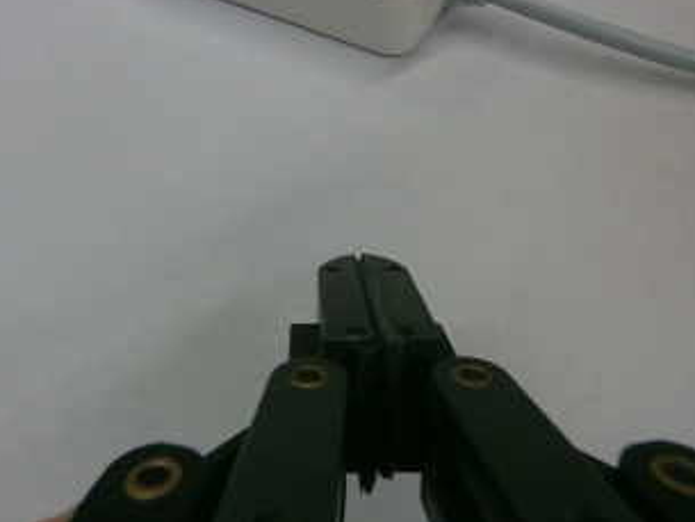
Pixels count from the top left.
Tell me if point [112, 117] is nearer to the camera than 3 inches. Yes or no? no
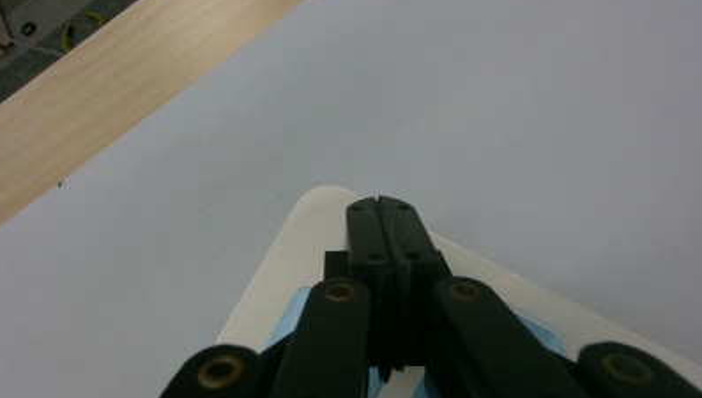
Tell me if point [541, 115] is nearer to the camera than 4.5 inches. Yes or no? no
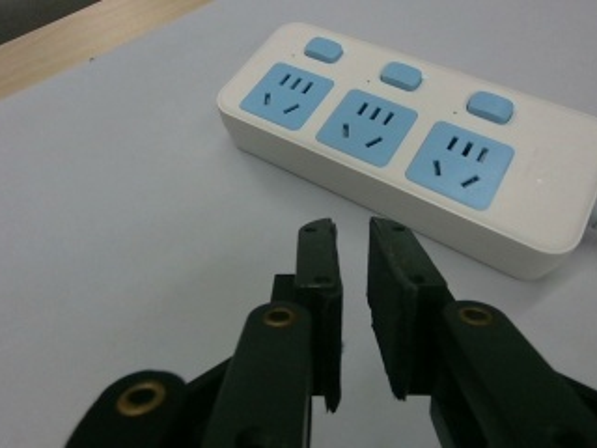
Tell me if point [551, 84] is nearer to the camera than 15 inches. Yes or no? yes
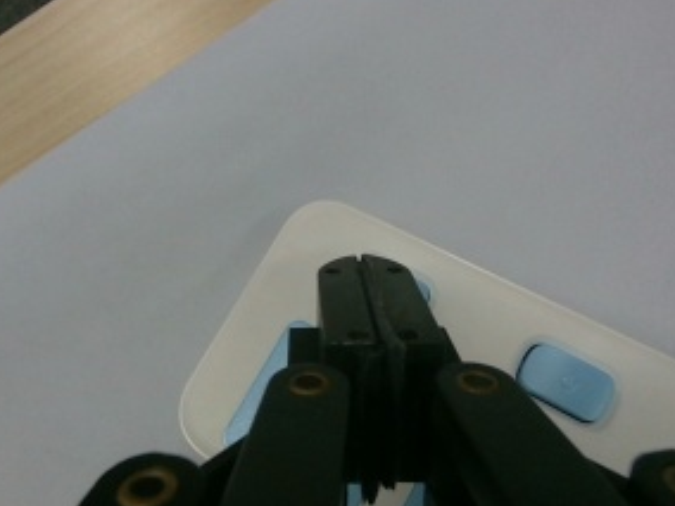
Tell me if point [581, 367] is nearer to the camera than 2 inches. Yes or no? no
